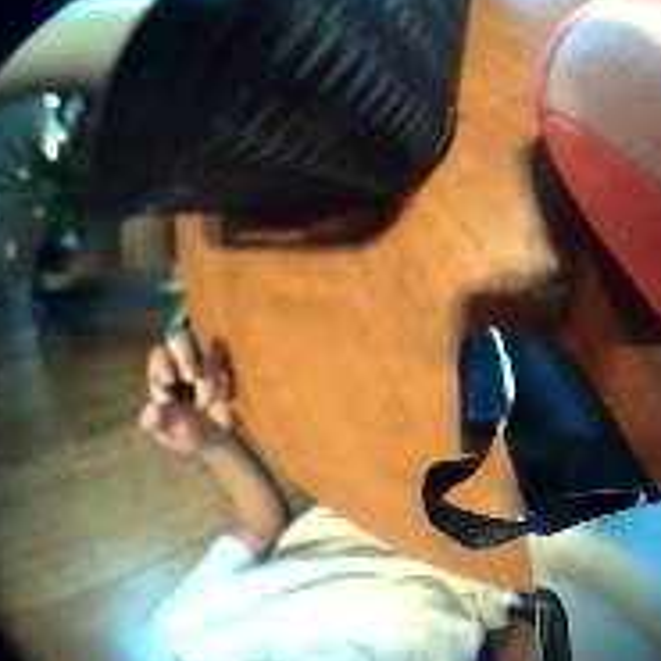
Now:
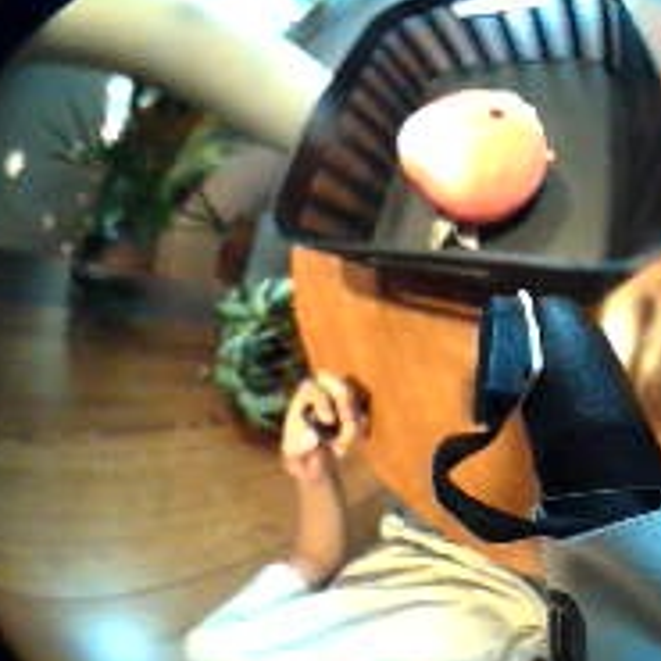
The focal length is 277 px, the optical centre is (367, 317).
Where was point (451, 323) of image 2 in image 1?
[281, 260]
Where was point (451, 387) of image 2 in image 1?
[290, 341]
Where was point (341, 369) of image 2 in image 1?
[209, 328]
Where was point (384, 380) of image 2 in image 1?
[238, 332]
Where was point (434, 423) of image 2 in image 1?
[285, 386]
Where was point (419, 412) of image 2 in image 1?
[272, 374]
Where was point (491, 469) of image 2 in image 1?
[345, 443]
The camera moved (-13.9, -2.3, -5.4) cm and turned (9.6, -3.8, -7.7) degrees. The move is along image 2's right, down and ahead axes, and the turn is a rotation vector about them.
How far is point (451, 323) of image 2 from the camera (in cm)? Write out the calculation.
In image 1: (281, 260)
Lens distortion: small
With the camera's turn undone = (281, 260) rotated by (-9.6, 3.8, 7.7) degrees = (307, 298)
Shift in x = 307 - 451 = -144 px
Pixels from centre = 307 - 367 = -60 px
Depth = (focal length · move right - pixels from centre · move ahead) / shift = (277 · (-13.9) - (-60) · (-5.4)) / (-144) = (-3850.3 - 324) / (-144) = -4174.3 / (-144) = 29.0 cm
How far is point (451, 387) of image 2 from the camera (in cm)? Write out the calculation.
In image 1: (290, 341)
Lens distortion: small
With the camera's turn undone = (290, 341) rotated by (-9.6, 3.8, 7.7) degrees = (302, 378)
Shift in x = 302 - 451 = -149 px
Pixels from centre = 302 - 367 = -65 px
Depth = (focal length · move right - pixels from centre · move ahead) / shift = (277 · (-13.9) - (-65) · (-5.4)) / (-149) = (-3850.3 - 351) / (-149) = -4201.3 / (-149) = 28.2 cm
